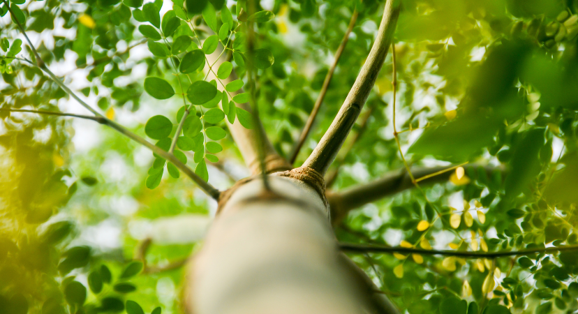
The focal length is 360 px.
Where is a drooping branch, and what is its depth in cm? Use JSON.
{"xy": [113, 123], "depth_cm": 34.3}
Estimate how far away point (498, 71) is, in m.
0.257
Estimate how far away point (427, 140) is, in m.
0.248
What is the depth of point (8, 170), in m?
0.474
